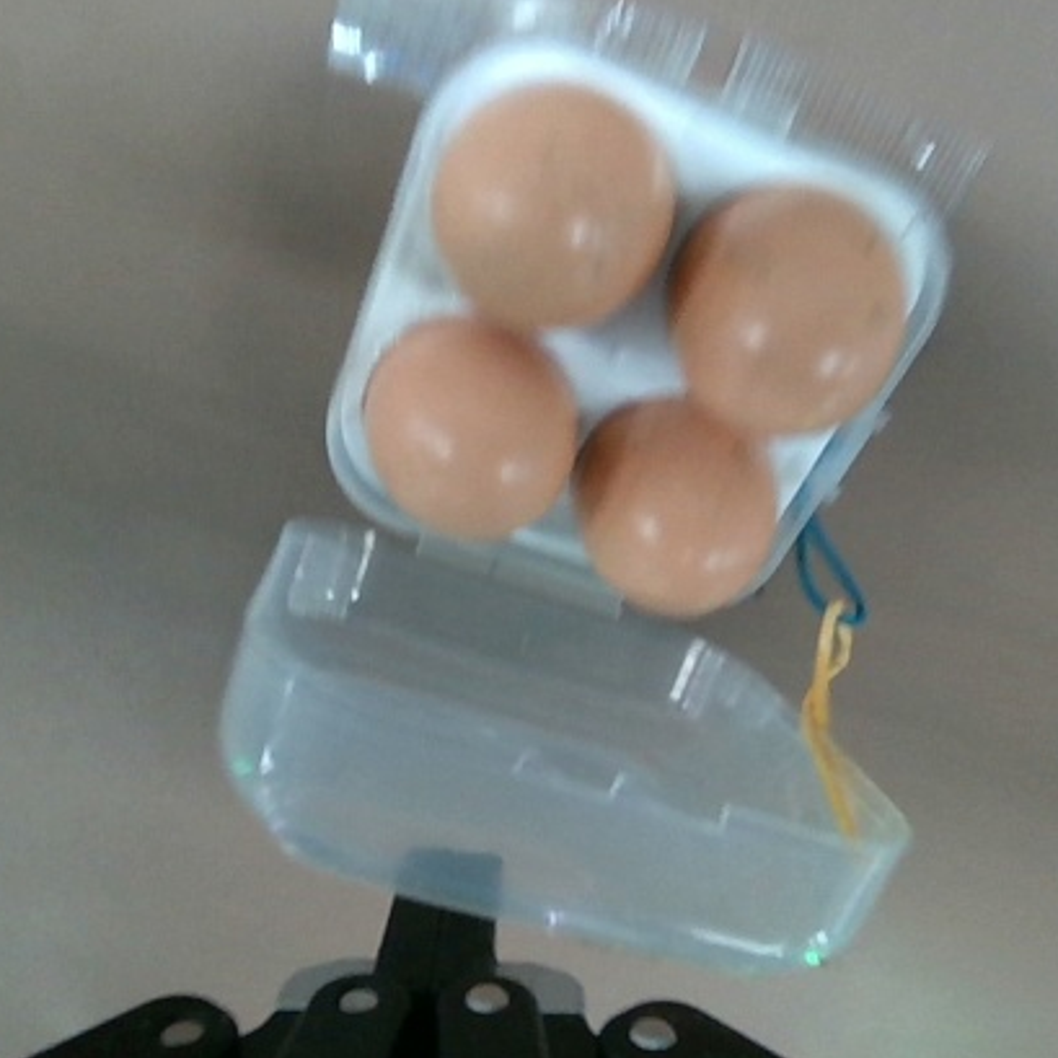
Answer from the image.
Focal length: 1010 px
Operator: How wide is the egg seen at (557, 182), for grasping purposes? Tell me briefly.
Robot: The egg seen at (557, 182) is approximately 4.3 centimetres in width.
